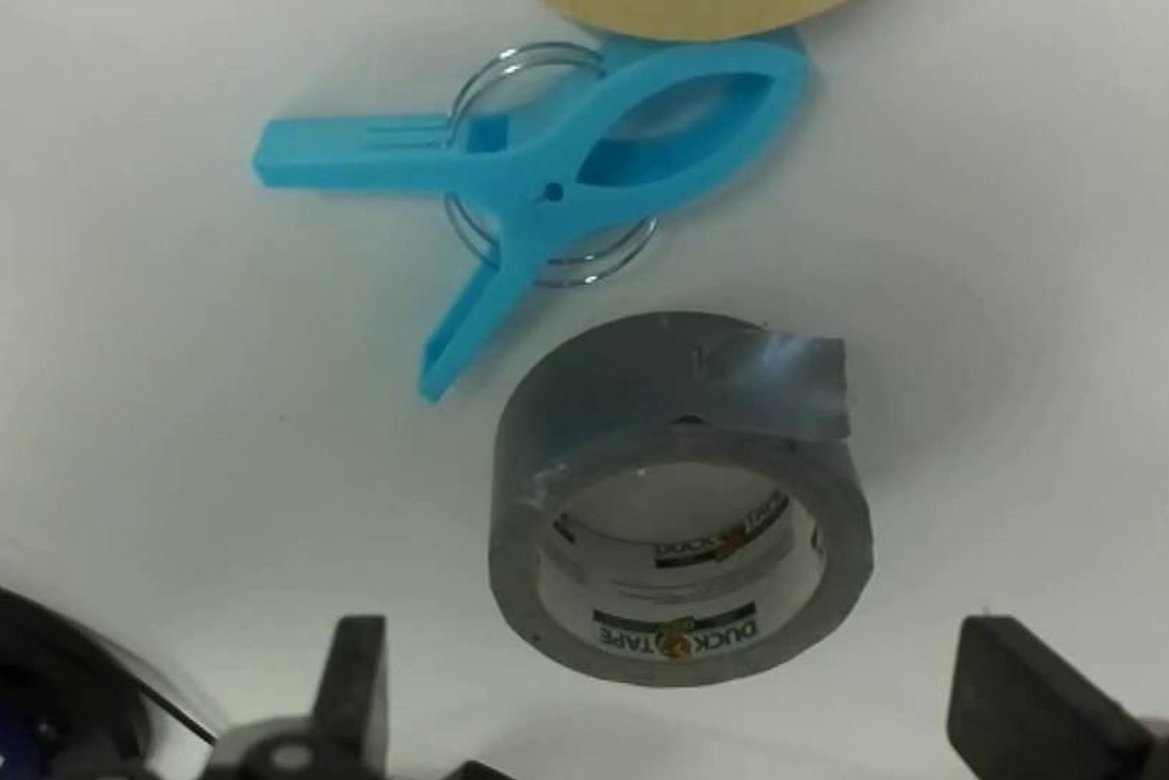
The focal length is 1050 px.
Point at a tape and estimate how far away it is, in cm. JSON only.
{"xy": [677, 510], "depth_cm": 33.7}
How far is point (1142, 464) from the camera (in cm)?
31.6
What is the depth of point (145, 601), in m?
0.39
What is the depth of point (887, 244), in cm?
27.1
